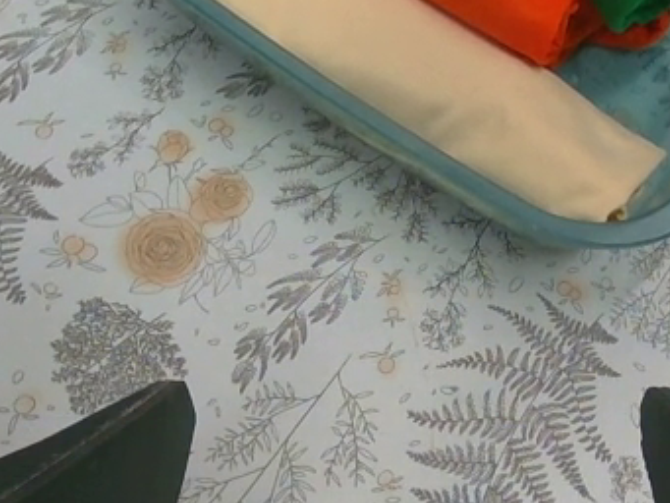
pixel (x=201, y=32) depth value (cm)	45.4
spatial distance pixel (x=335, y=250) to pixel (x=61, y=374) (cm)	14.5
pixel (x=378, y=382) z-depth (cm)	38.1
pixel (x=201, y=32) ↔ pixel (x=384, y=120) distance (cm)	15.5
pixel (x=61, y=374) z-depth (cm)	37.6
